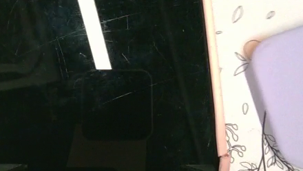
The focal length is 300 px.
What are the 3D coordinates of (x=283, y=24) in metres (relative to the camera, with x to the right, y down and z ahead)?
(0.073, -0.035, 0.183)

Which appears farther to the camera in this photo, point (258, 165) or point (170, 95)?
point (258, 165)

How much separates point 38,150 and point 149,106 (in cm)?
3.4

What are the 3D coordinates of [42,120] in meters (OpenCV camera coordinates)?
(-0.032, 0.010, 0.082)

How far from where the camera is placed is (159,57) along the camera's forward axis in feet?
0.295

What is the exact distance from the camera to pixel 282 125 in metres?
0.179

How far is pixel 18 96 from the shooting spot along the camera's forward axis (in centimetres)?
8.2

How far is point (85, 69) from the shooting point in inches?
3.38

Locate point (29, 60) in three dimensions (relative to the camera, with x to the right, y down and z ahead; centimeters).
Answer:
(-3.6, -0.8, 8.3)

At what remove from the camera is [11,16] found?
8.4 centimetres

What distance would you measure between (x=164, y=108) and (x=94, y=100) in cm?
2.0

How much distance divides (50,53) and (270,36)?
140mm

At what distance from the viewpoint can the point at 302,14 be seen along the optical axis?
0.587ft

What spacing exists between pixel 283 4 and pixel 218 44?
0.040 m

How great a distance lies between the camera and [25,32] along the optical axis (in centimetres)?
8.4

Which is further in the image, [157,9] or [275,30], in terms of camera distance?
[275,30]

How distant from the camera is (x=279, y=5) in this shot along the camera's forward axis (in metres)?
0.182

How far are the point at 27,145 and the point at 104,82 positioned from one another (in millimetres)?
29

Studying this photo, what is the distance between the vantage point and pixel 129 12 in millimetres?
90

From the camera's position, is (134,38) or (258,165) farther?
(258,165)

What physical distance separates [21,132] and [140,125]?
3.4 cm
